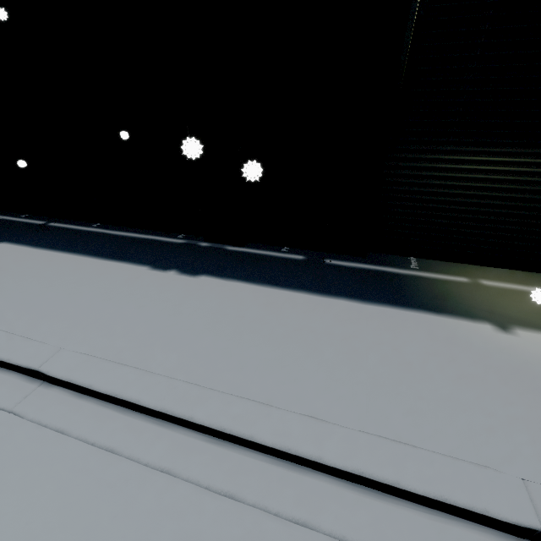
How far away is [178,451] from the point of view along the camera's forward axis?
264cm

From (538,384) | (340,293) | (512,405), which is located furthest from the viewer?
(340,293)

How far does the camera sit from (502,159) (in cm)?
430

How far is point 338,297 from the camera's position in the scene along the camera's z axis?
4.38 metres

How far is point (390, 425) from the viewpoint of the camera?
8.69 ft

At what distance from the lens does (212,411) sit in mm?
2752

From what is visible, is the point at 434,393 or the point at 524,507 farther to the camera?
the point at 434,393

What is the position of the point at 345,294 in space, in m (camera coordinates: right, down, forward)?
(1.23, 0.40, 4.45)

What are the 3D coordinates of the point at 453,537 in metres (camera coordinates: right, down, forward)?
(1.42, 2.08, 2.11)

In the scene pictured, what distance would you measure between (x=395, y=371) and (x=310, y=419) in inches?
48.0

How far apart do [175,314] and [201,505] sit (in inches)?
92.1

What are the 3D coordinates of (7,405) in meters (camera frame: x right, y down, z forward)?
(-2.97, 1.52, 3.05)

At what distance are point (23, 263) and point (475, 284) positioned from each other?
8.54 m

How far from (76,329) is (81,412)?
4.23 ft

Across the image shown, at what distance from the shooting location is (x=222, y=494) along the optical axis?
2371 millimetres

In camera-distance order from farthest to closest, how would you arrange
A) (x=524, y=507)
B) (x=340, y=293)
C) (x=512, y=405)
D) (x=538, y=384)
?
1. (x=340, y=293)
2. (x=538, y=384)
3. (x=512, y=405)
4. (x=524, y=507)

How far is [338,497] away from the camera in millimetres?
2322

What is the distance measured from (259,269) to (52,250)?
4.59 metres

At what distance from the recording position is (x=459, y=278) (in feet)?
15.9

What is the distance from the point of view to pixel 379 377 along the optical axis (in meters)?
3.11

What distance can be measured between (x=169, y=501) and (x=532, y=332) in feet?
15.8

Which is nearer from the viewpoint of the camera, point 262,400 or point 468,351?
point 262,400

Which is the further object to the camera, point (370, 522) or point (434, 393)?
point (434, 393)
